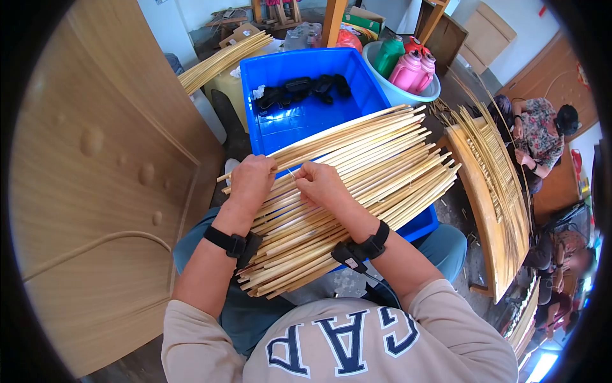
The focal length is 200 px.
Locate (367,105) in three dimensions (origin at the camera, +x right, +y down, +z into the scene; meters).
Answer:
(0.201, -0.278, 0.587)

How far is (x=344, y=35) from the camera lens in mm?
725

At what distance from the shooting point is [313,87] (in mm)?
646

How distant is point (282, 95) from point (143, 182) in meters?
0.518

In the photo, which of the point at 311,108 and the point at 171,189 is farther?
the point at 311,108

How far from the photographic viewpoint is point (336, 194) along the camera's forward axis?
0.303m

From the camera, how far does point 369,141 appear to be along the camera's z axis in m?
0.434

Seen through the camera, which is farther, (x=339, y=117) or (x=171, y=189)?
(x=339, y=117)

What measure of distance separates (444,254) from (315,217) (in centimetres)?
31.7

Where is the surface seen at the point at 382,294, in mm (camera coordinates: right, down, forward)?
(176, 247, 389)

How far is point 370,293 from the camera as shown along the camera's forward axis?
420 mm

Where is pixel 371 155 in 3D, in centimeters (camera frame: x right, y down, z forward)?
(14.8, -7.8, 43.4)

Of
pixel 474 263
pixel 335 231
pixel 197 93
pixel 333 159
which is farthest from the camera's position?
pixel 474 263

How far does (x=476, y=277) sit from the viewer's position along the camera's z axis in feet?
2.477

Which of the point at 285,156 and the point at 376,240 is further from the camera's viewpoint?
the point at 285,156

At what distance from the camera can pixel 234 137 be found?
0.837 metres

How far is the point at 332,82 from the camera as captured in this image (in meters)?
0.647

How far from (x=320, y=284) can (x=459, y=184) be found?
0.896m

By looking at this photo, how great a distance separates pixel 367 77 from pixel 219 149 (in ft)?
2.039

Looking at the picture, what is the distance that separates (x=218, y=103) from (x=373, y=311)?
1038 mm

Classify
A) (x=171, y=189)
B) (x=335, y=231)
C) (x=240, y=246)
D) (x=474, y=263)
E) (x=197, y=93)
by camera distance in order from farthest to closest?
(x=474, y=263)
(x=197, y=93)
(x=171, y=189)
(x=335, y=231)
(x=240, y=246)

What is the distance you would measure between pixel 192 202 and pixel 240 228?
17.53 inches

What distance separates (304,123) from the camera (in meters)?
0.621
